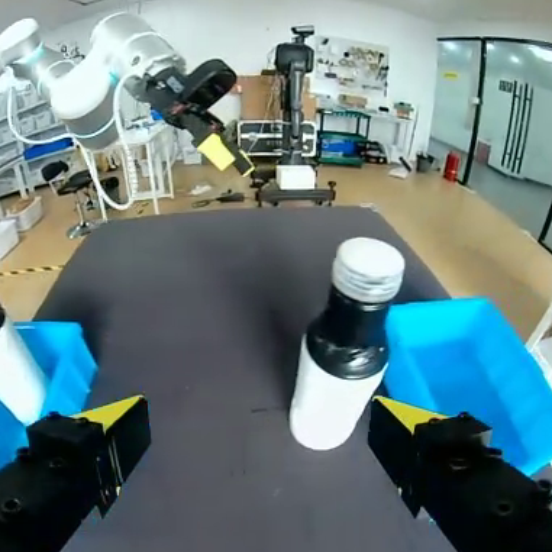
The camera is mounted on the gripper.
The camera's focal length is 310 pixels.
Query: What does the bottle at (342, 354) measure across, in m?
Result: 0.057 m or so.
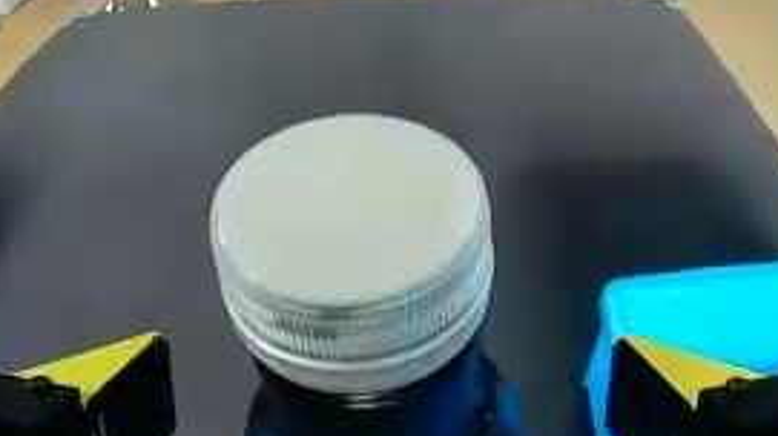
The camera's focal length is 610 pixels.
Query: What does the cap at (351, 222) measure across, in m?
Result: 0.038 m or so.
